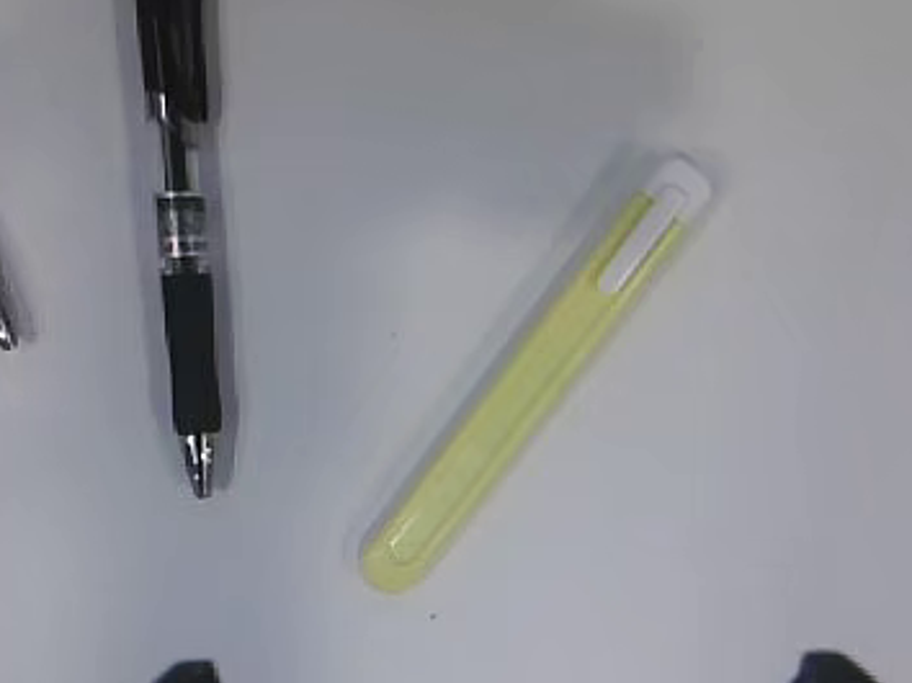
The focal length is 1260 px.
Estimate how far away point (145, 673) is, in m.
0.318
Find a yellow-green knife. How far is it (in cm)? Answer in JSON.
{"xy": [534, 375], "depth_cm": 30.8}
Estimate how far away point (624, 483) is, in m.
0.319
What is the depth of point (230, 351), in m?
0.312
